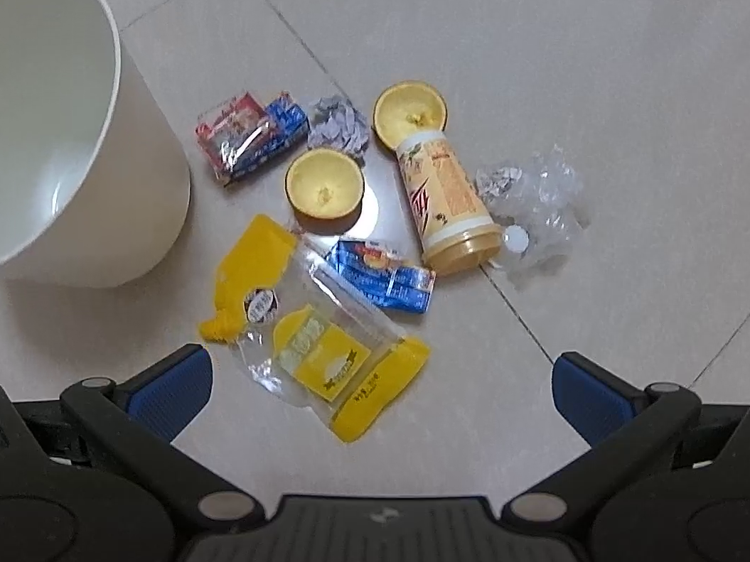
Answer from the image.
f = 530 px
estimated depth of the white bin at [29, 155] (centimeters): 47
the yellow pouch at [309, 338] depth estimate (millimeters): 479
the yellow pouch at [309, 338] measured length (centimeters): 21
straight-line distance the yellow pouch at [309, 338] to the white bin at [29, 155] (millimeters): 357
